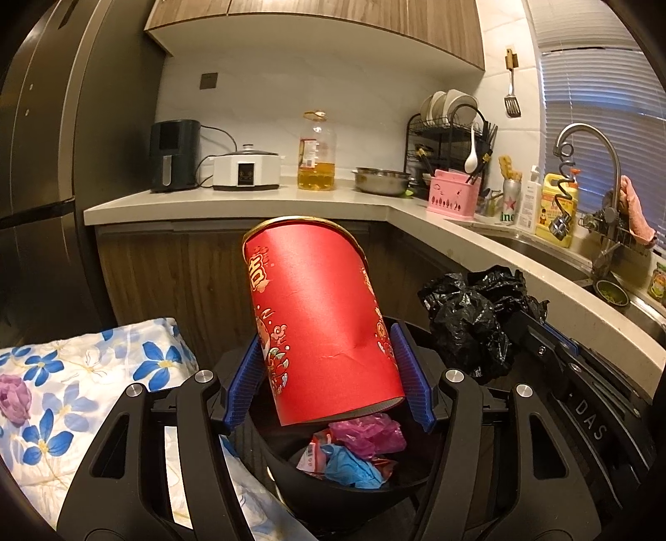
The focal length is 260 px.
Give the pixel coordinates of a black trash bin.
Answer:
[333, 495]

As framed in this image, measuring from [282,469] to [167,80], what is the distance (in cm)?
147.9

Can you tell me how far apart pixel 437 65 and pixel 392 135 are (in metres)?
0.476

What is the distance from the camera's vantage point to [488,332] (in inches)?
4.11

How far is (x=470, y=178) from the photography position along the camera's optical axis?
60.1cm

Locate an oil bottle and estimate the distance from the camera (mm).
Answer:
[316, 158], 939 mm

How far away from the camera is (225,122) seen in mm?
981

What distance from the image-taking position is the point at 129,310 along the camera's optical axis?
66.4 centimetres

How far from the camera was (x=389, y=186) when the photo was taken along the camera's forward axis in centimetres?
101.9

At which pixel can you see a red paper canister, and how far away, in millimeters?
(316,316), 87 millimeters

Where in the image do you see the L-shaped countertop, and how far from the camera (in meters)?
(250, 204), 0.632 meters

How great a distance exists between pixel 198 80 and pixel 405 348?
4.529 feet

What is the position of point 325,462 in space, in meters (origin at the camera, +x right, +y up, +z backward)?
(-0.007, -0.313, -0.312)

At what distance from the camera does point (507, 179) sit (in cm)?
74.3

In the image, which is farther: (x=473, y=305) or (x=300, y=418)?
(x=473, y=305)

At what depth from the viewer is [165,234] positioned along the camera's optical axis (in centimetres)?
61.5

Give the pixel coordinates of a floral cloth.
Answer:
[63, 395]

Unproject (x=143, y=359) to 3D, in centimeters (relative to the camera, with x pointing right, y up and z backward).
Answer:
(-26.7, -13.6, -27.1)

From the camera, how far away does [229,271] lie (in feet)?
2.289

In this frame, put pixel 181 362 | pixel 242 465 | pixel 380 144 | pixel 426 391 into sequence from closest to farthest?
1. pixel 426 391
2. pixel 242 465
3. pixel 181 362
4. pixel 380 144

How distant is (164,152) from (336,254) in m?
1.013

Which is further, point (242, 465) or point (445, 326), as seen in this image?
point (242, 465)
